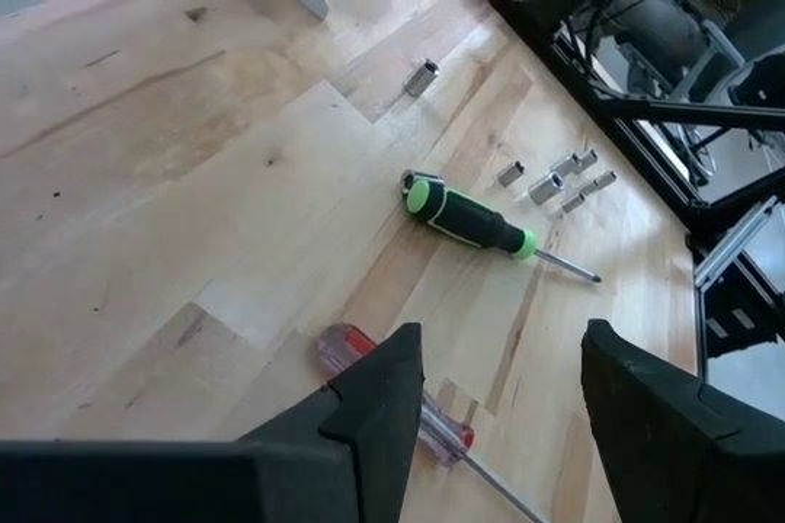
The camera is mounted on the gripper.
Q1. whats the distance to the shiny metal cylinder at pixel (425, 73) from the gripper fingers
Answer in centimeters. Reply in plain English.
A1. approx 33 centimeters

Q2. whats the distance to the red-handled screwdriver from the gripper fingers
Answer in centimeters. Reply in plain English.
A2. approx 14 centimeters

Q3. whats the distance to the small socket at pixel (512, 172) from the gripper fingers
Answer in centimeters. Reply in plain English.
A3. approx 31 centimeters

